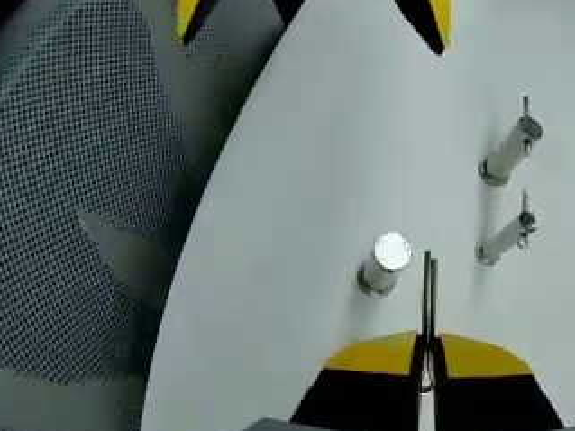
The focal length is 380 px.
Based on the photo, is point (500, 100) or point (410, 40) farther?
point (410, 40)

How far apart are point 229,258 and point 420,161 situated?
0.517ft

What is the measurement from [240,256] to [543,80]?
1.087 ft

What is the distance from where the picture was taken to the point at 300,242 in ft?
0.839

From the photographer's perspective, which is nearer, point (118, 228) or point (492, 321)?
point (492, 321)

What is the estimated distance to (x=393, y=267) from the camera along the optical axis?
0.180 meters

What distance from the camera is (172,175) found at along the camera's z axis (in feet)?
0.962

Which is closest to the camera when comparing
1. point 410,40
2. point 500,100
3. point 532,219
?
point 532,219

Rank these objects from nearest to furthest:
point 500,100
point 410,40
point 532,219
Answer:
point 532,219
point 500,100
point 410,40

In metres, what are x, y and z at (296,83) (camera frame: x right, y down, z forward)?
(0.004, -0.109, 0.308)

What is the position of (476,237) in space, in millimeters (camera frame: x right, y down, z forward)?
(133, 18, 248)

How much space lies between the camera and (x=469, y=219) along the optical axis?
254 millimetres

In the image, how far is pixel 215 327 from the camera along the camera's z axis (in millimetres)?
238

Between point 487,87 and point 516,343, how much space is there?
9.04 inches

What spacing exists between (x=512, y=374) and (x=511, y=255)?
195mm

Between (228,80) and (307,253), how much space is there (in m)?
0.164

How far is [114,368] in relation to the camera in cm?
24.1

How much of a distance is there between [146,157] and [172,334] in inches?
4.90

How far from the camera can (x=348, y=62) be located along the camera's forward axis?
1.034 feet

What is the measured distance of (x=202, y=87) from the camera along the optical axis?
0.298 m

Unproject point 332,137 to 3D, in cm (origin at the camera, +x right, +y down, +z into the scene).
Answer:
(3.4, -5.9, 28.5)

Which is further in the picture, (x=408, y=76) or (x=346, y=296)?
(x=408, y=76)

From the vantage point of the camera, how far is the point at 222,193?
0.272m
